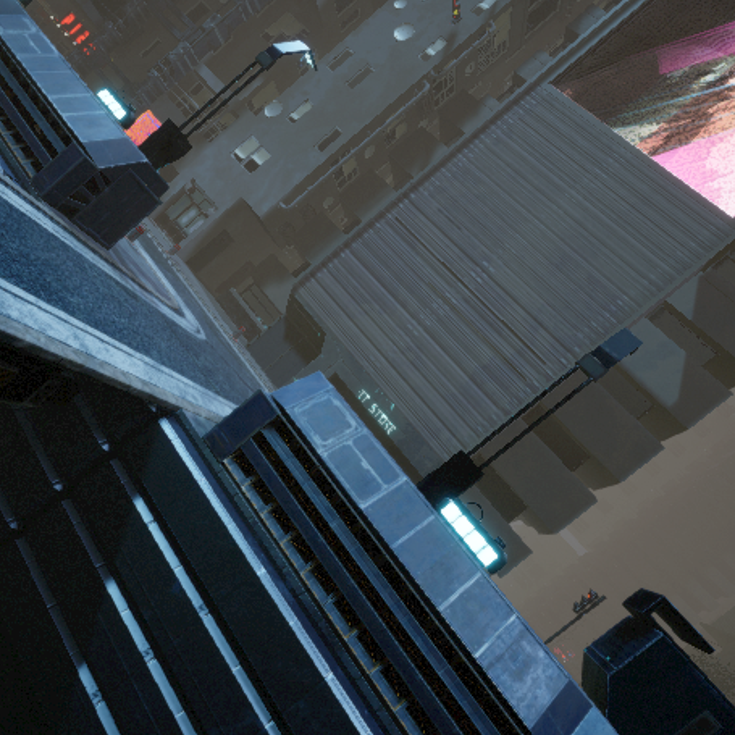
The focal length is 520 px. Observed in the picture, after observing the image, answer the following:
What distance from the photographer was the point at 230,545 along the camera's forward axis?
21.6 feet

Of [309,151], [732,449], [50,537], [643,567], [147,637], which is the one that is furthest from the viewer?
[732,449]

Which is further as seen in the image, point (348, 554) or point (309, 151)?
point (309, 151)

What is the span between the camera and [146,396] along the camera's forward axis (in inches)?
273

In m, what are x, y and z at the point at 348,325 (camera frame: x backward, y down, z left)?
(-19.43, -1.50, 0.80)

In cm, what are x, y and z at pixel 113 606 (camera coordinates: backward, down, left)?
(-659, 327, 348)

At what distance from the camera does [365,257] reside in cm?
2014

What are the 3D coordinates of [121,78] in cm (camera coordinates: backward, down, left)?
(-2489, -1370, 1180)

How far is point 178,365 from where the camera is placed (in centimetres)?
951

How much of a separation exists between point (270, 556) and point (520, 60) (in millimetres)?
32248

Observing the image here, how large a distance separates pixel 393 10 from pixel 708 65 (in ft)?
82.4

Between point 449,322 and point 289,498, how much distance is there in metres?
12.8

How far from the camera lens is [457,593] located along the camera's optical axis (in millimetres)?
6650

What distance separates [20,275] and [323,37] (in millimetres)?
27458

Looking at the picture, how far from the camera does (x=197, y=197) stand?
2473cm

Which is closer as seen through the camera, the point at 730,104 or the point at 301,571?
the point at 301,571

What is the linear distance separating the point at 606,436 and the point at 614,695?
13.1 m

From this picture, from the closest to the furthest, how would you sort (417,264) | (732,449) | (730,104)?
1. (417,264)
2. (730,104)
3. (732,449)

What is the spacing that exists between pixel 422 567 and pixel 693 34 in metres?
43.6

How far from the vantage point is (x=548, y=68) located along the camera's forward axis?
826 inches

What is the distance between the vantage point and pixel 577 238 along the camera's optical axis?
62.0ft

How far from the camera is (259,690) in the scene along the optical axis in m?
6.14

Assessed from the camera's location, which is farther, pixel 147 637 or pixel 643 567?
pixel 643 567
